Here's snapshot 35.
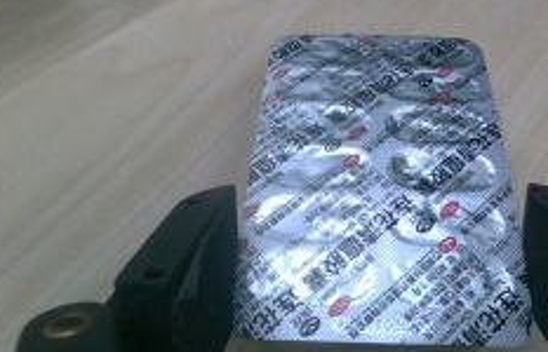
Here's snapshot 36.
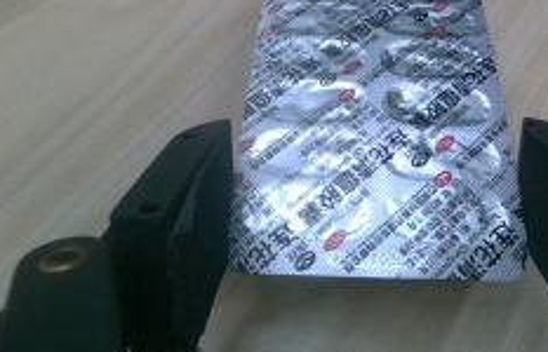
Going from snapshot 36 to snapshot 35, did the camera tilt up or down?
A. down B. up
B
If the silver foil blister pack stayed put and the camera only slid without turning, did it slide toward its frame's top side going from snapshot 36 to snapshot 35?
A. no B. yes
B
